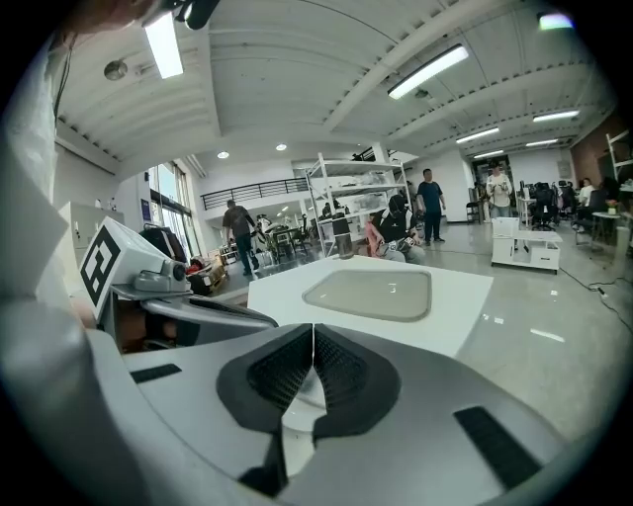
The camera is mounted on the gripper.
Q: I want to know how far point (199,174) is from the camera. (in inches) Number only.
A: 229.9
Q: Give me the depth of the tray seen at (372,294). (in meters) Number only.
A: 0.387
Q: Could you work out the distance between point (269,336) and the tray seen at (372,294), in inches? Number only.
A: 14.3
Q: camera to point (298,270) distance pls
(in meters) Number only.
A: 0.810
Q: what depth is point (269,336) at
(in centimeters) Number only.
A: 8.1
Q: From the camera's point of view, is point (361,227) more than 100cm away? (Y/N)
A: Y
